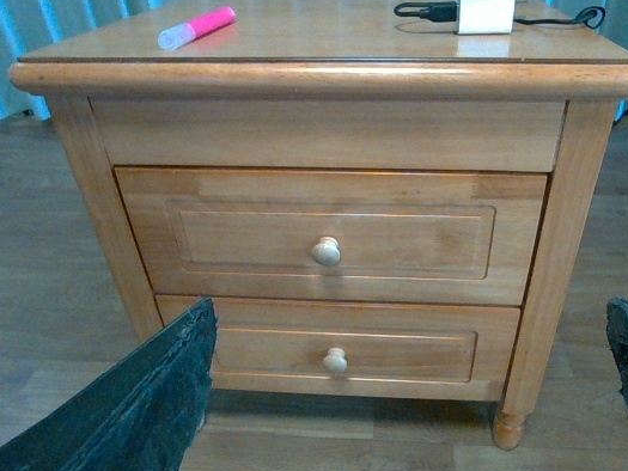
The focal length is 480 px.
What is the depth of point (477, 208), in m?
0.405
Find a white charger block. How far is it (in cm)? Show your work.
Position in the image: (487, 7)
Edge pixels: (458, 8), (513, 8)
Size in the image = 513 − 458 = 55 px
Actual size ≈ 4.7 cm
Depth = focal length × actual size ÷ size in the image = 480 × 4.7 ÷ 55 = 41.0 cm
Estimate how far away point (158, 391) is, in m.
0.077
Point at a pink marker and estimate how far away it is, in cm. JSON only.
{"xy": [174, 37], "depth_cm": 36.9}
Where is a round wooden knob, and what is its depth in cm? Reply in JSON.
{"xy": [324, 252], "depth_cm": 41.7}
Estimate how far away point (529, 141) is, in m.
0.366
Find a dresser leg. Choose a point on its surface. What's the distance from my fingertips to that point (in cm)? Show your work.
Where the fingertips would meet: at (402, 310), depth ≈ 10.0 cm
Dresser leg: at (508, 426), depth ≈ 57.3 cm
Ahead = object depth − fingertip depth = 57.3 − 10.0 = 47.3 cm
Right of the fingertips ≈ 16.7 cm
Down from the fingertips ≈ 24.7 cm
Straight-line distance = √(ahead² + right² + down²) = √(47.3² + 16.7² + 24.7²) = 55.9 cm
